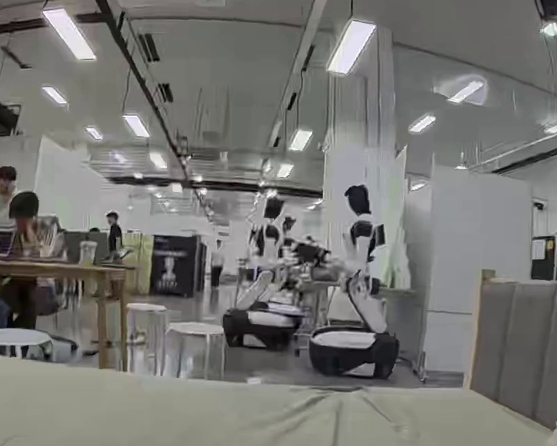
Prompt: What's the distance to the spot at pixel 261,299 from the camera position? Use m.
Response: 4.37

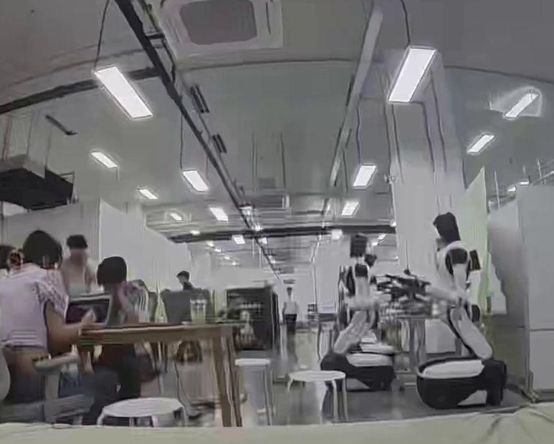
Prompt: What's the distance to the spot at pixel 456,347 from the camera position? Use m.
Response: 3.35

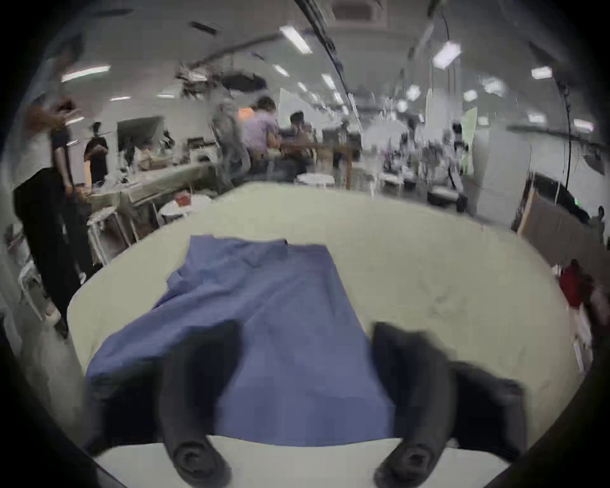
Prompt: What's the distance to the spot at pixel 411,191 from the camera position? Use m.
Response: 3.16

